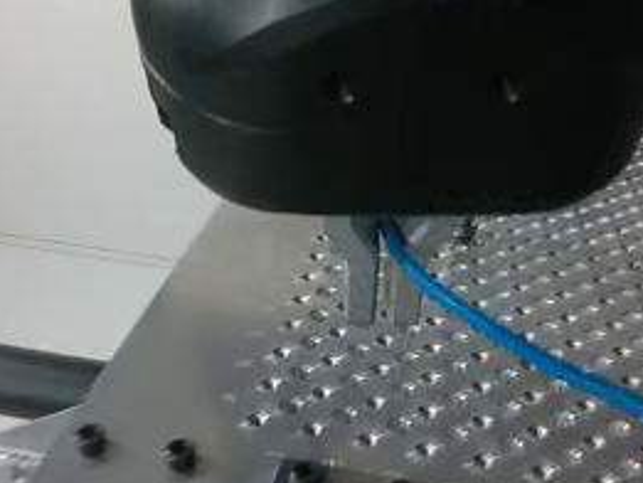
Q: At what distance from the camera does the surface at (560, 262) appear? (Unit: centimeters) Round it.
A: ~38 cm
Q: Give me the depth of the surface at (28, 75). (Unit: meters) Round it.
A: ~1.44 m
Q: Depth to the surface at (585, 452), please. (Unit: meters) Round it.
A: ~0.26 m
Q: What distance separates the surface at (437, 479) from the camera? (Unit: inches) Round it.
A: ~10 in
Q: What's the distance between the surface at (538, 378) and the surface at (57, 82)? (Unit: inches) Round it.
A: ~52 in
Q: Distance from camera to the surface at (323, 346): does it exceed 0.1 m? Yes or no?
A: Yes
